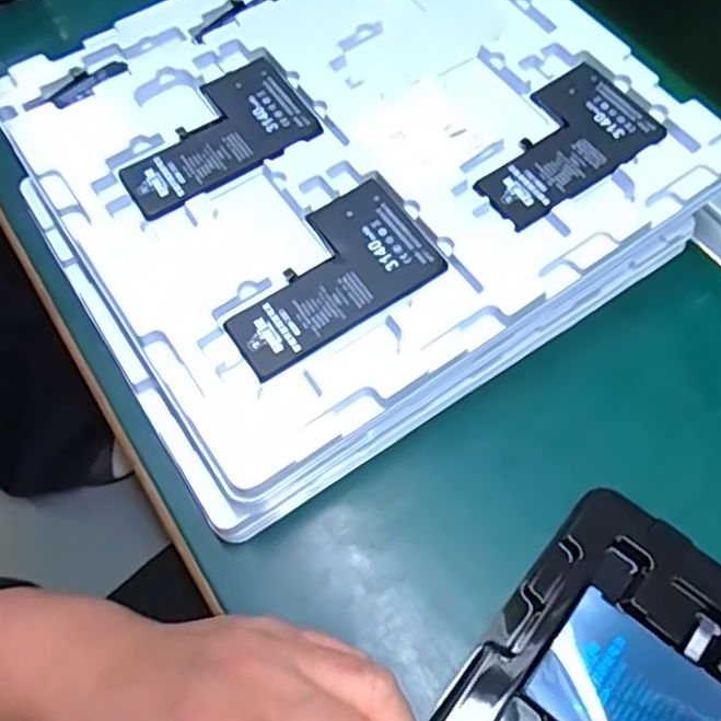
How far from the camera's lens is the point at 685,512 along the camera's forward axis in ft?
0.982

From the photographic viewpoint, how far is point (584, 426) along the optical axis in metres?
0.315

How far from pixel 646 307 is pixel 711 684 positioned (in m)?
0.167

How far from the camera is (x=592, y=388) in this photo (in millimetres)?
322

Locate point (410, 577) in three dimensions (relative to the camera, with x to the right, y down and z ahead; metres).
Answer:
(0.021, 0.091, 0.290)

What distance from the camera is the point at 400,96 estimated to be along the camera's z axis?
333mm

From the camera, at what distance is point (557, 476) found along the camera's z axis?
30.6 cm

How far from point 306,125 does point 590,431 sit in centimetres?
19.8

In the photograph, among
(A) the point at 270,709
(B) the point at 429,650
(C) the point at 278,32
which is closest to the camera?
(A) the point at 270,709

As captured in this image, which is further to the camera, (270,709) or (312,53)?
(312,53)

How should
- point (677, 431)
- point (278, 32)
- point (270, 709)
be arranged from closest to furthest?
point (270, 709) → point (677, 431) → point (278, 32)

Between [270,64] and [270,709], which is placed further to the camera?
[270,64]

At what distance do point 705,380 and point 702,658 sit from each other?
0.124m

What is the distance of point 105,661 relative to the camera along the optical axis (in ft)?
0.809

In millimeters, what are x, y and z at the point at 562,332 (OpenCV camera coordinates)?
(100, -14, 337)

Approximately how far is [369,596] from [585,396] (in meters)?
0.135

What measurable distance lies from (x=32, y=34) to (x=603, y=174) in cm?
38.4

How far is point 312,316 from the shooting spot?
0.934 feet

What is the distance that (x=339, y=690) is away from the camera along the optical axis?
232mm

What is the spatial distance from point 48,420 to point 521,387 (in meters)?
0.736

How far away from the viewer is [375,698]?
232 millimetres

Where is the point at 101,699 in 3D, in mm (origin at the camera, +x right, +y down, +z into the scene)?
(-88, 115, 233)

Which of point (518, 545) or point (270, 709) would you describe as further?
point (518, 545)
